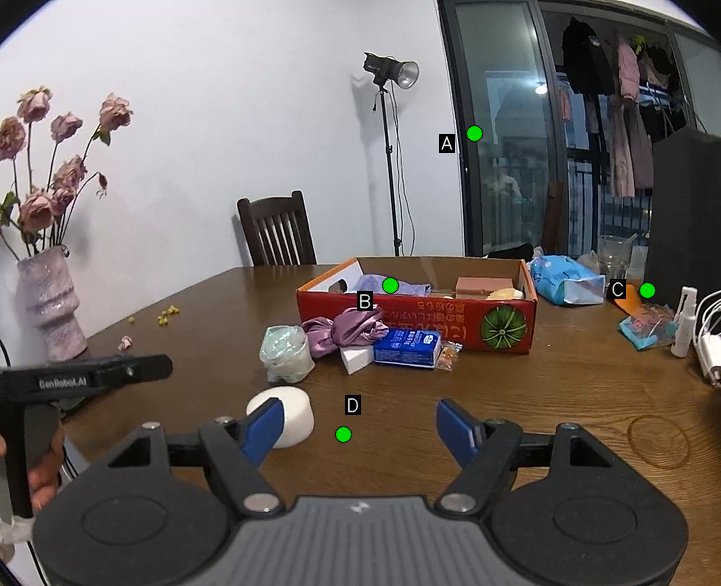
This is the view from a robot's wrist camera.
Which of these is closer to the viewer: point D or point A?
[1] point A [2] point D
2
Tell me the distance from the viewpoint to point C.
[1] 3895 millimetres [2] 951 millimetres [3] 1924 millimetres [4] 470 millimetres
4
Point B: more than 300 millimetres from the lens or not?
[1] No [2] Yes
2
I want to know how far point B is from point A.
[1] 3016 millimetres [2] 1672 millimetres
2
